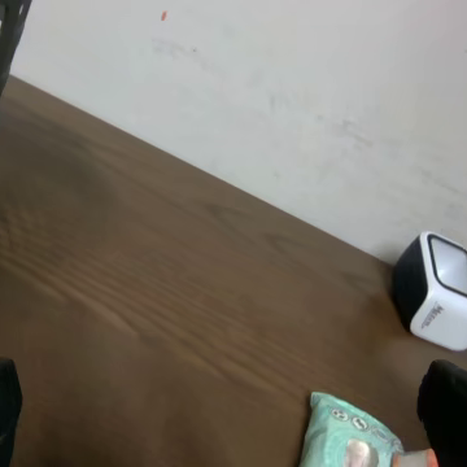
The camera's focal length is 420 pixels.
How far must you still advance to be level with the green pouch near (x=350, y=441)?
123 mm
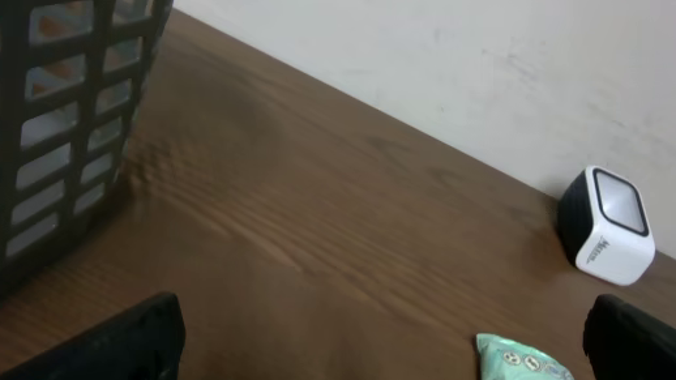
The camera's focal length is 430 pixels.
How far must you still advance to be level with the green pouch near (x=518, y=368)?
130 mm
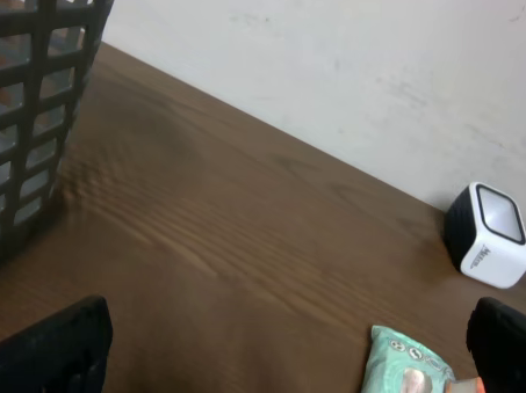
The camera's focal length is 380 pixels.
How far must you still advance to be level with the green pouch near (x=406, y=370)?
123 mm
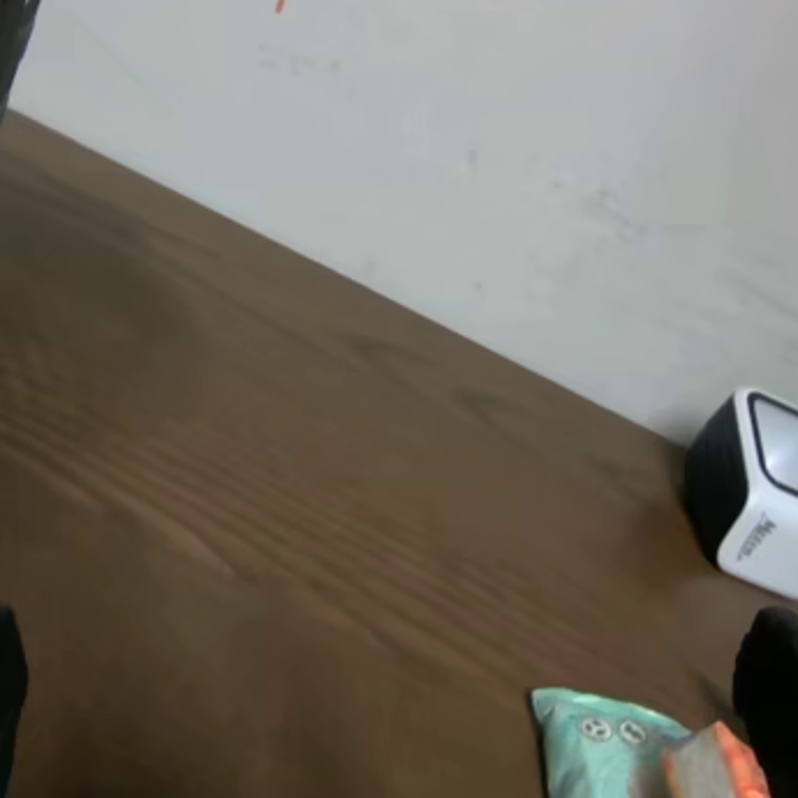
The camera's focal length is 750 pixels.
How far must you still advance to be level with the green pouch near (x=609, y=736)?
133 mm
